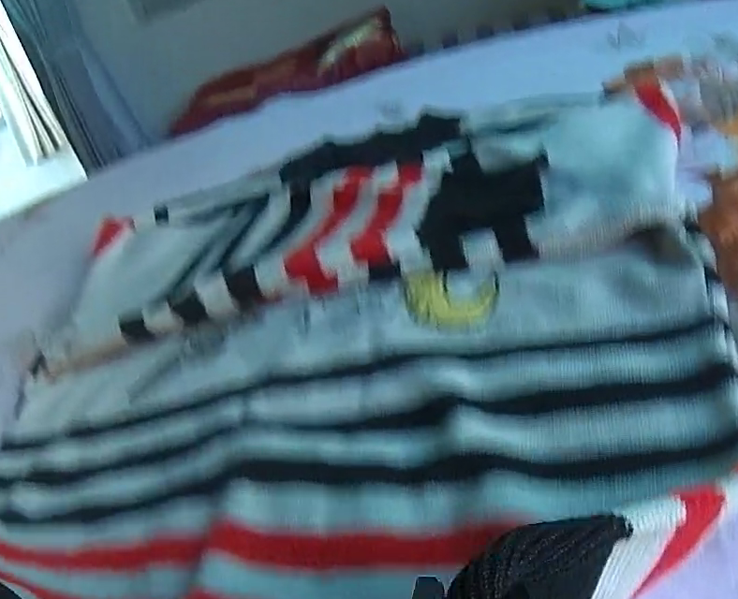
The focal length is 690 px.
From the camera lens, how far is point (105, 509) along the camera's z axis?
32.4 centimetres

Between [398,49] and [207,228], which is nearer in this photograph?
[207,228]

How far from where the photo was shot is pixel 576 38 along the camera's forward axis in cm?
65.5

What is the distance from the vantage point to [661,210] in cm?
33.0

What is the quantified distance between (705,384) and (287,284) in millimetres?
246

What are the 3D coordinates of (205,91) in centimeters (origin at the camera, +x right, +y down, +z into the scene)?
(-49.2, -62.9, 197.9)

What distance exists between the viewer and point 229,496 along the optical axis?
0.283 metres

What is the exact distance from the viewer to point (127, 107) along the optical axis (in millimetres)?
2165

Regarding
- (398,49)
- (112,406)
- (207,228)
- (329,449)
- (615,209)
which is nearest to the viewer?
(329,449)

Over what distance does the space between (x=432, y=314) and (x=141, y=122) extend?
2097mm

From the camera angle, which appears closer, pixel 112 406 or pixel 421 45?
pixel 112 406

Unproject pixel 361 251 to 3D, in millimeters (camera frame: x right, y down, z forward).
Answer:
(-5, -28, 408)

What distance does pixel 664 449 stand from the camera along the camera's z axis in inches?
9.06

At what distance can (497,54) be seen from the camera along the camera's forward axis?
68.2 centimetres

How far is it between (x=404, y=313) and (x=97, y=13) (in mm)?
2136

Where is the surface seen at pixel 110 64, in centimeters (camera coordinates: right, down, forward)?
(-86.3, -80.1, 210.9)

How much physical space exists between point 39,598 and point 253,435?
0.135 meters

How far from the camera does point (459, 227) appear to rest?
39.6 cm

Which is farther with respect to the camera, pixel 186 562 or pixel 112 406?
pixel 112 406

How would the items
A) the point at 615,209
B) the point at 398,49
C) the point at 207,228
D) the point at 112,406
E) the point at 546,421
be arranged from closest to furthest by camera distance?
1. the point at 546,421
2. the point at 615,209
3. the point at 112,406
4. the point at 207,228
5. the point at 398,49

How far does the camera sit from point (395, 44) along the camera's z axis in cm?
170.9

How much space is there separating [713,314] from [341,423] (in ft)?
0.562

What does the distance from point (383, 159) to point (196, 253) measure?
157mm
